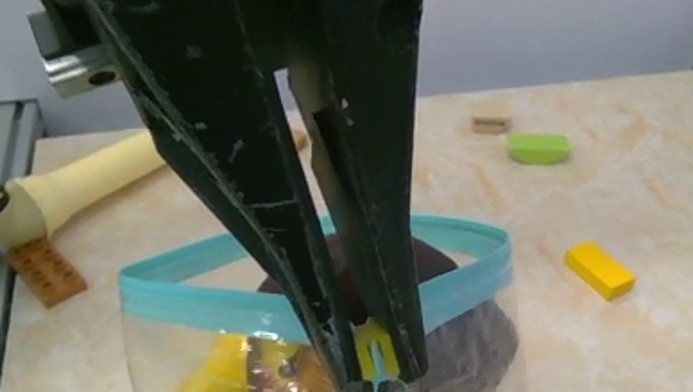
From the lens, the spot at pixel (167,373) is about 22 cm away.
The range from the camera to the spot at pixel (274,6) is 14 cm.
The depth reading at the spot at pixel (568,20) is 84 cm.
